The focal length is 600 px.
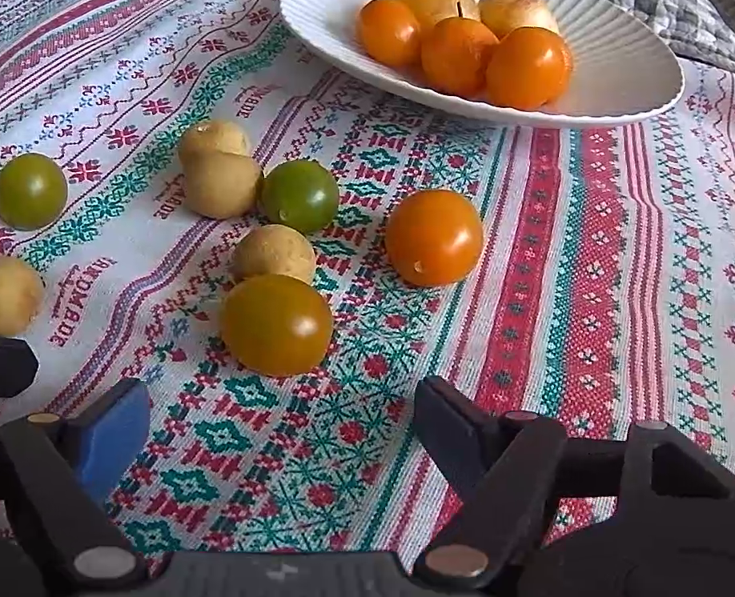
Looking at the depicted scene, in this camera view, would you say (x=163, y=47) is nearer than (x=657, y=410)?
No

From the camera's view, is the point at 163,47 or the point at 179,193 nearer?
the point at 179,193

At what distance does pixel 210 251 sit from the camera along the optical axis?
0.667ft

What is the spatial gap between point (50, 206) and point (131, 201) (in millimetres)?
34

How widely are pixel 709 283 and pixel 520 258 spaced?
81 millimetres

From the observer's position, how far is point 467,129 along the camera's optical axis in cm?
26.6

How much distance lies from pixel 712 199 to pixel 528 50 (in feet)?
0.379

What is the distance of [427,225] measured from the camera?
7.41 inches

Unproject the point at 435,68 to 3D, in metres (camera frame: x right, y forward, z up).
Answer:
(0.033, 0.253, 0.102)

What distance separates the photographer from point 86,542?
55 mm

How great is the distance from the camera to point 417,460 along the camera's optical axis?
15.5 cm

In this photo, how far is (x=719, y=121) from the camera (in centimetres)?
29.8

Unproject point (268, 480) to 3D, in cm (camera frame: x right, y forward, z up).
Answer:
(-2.4, 14.6, -4.7)

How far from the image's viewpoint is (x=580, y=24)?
31.4 centimetres

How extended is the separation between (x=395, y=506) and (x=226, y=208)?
12.1 cm

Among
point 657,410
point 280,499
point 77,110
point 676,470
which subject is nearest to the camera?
point 676,470

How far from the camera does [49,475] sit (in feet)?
0.224

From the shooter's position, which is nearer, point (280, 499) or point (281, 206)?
point (280, 499)

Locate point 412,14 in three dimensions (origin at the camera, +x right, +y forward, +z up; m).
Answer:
(0.025, 0.262, 0.134)

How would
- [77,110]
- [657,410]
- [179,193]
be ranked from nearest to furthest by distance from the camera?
1. [657,410]
2. [179,193]
3. [77,110]

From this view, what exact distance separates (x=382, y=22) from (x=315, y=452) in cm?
19.8

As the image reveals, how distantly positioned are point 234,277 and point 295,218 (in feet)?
0.111

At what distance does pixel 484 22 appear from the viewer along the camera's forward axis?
27.6 cm
